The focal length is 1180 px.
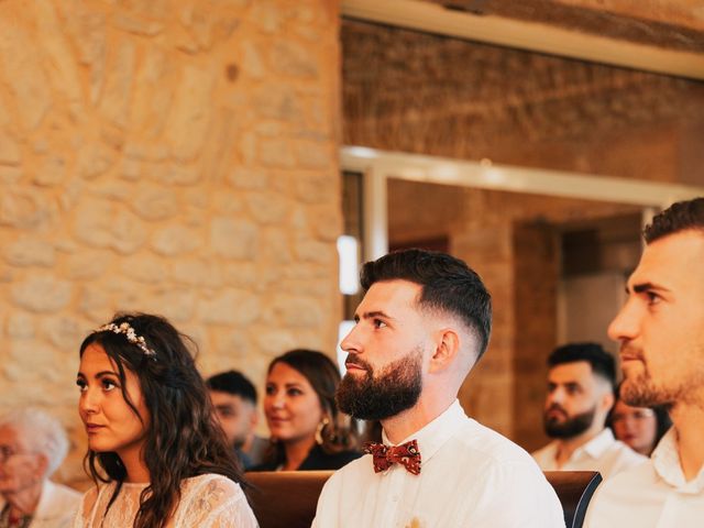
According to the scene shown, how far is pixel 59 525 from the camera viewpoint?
4.05 m

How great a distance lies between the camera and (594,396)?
531 cm

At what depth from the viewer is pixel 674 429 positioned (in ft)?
7.07

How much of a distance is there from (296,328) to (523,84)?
3.60m

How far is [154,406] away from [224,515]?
1.21 ft

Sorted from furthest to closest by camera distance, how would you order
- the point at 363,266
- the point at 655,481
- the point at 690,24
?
the point at 690,24 → the point at 363,266 → the point at 655,481

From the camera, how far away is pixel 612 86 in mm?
8016

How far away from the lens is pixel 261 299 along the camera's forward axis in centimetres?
541

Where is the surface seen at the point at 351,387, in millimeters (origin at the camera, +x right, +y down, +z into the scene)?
(-1, 269, 2553)

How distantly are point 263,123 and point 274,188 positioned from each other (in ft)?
1.01

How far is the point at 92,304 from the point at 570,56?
307cm

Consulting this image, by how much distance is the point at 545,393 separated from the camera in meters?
8.80

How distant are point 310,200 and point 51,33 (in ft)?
4.63

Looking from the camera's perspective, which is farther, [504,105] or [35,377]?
[504,105]

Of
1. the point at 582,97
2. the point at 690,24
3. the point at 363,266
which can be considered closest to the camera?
the point at 363,266

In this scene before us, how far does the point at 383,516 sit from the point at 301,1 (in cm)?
357

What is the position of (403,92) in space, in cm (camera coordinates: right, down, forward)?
(37, -125, 859)

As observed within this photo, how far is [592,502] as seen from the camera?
89.0 inches

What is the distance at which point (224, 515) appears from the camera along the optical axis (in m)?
2.94

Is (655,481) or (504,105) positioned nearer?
(655,481)

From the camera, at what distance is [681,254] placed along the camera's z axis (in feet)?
7.04

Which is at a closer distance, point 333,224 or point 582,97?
point 333,224

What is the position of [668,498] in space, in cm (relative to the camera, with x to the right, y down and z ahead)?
(57, 42, 210)
